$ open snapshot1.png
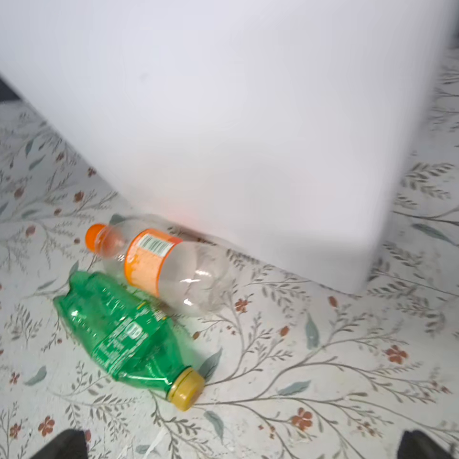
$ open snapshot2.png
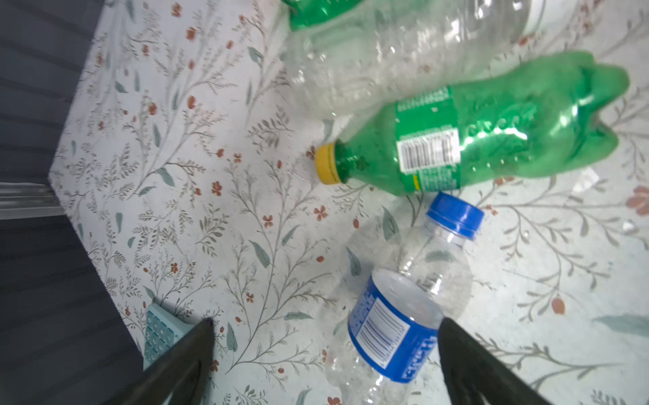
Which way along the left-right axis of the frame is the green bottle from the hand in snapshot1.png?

left

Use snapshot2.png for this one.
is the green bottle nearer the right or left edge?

right

